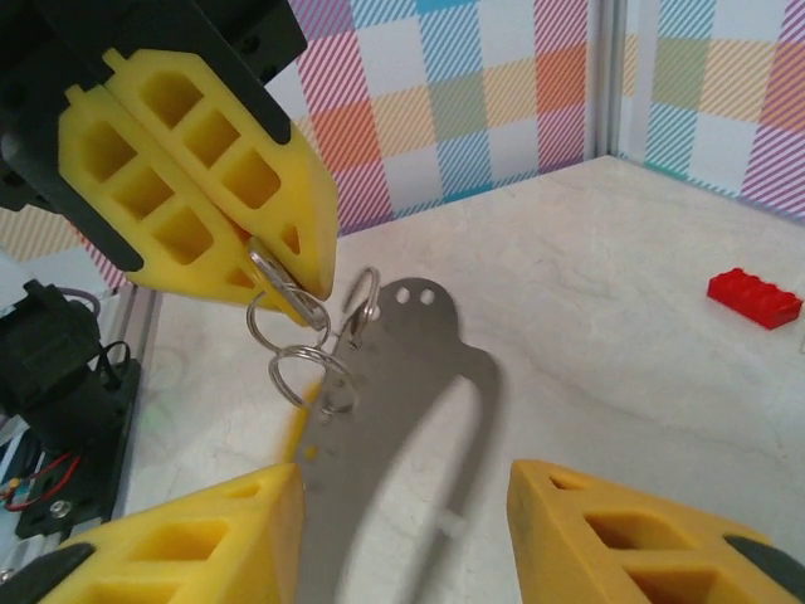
If the gripper were lined up over the strip but meant to reach the red block @ (754, 298), which way should it shift in the image, left or right?
[a] right
[b] left
a

To set a sponge in the same half of the image as the red block @ (754, 298), should the robot put it in the left or right half?
[a] right
[b] left
a

